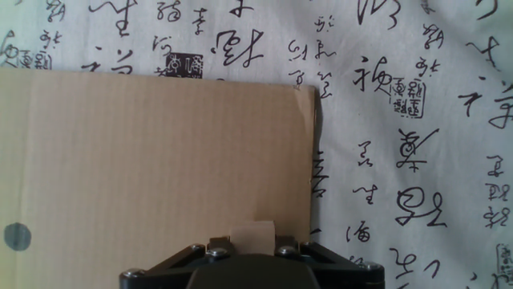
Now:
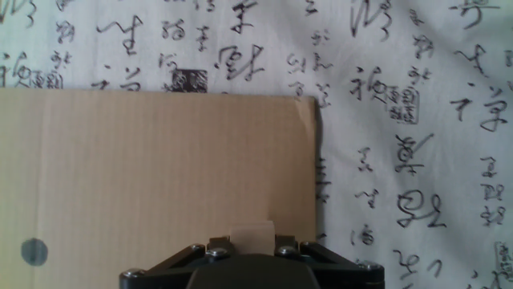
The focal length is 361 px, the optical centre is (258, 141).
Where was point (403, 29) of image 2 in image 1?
[413, 17]
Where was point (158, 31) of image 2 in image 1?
[153, 12]
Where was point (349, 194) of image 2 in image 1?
[347, 189]
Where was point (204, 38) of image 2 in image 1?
[201, 20]
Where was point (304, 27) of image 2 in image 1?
[308, 12]
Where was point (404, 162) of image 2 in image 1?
[406, 158]
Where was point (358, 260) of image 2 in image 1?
[353, 257]
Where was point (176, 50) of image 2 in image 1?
[171, 32]
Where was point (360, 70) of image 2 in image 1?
[365, 59]
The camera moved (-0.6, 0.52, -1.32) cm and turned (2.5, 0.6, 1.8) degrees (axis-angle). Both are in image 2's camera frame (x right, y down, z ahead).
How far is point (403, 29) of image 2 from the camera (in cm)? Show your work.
Match in image 1: (413, 17)
Lens distortion: small
With the camera's turn undone = (413, 17) rotated by (-2.5, -0.6, -1.8) degrees = (403, 30)
Parallax in y = 30 - 29 = 1 px, too small to triangulate
Depth: about 31.0 cm
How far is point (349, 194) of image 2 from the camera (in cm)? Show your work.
Match in image 1: (347, 189)
Lens distortion: small
With the camera's turn undone = (347, 189) rotated by (-2.5, -0.6, -1.8) degrees = (345, 202)
Parallax in y = 202 - 194 = 8 px, too small to triangulate
Depth: about 30.4 cm
